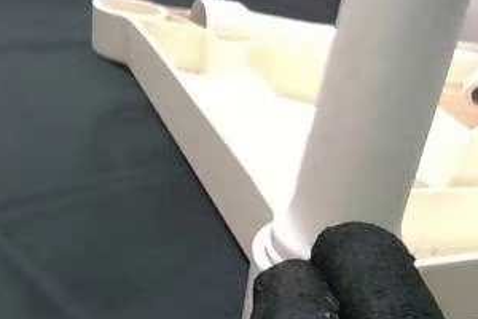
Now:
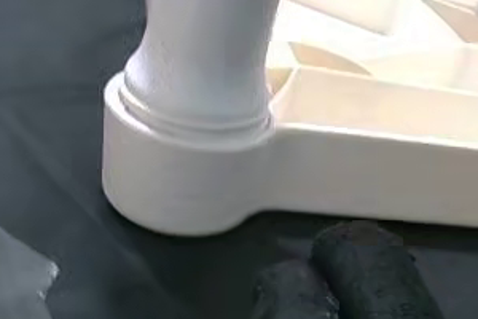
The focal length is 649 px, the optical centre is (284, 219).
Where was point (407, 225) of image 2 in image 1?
hidden
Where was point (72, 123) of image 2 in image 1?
[54, 234]
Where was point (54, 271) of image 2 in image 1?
out of view
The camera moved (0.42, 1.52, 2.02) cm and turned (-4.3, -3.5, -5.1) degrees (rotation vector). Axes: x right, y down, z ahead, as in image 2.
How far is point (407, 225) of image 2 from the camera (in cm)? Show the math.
Same point in image 1: hidden, so can't triangulate
Estimated depth ≈ 24.3 cm
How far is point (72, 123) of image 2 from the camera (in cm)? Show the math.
Same point in image 1: (54, 234)
Lens distortion: small
Corrected for the turn = (54, 234) rotated by (4.3, 3.5, 5.1) degrees = (99, 167)
Parallax in y = 167 - 123 = 44 px
Pixels from centre = 167 - 219 = -52 px
Depth = (focal length × move down - pixels from centre × move ahead) / parallax = (649 × 1.52 - (-52) × 2.02) / 44 = (986.48 - (-105.04)) / 44 = 1091.52 / 44 = 24.8 cm
